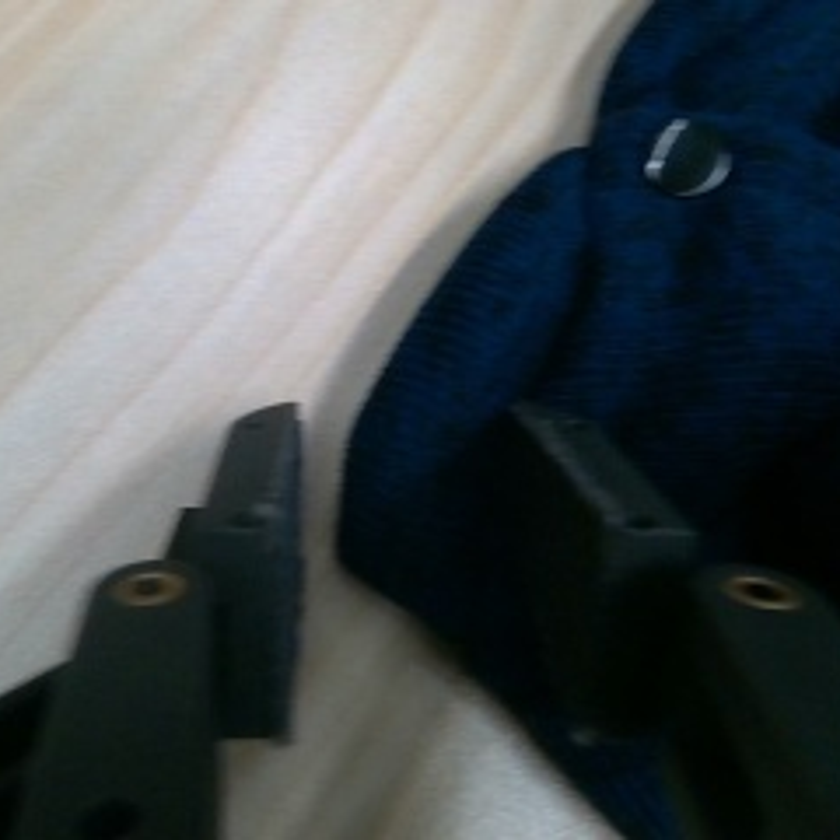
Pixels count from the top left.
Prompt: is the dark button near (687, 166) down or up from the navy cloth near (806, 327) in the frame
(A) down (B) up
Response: (B) up

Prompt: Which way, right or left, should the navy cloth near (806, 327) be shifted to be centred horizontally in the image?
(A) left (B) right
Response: (A) left

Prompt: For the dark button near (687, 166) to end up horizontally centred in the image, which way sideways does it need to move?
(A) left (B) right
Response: (A) left

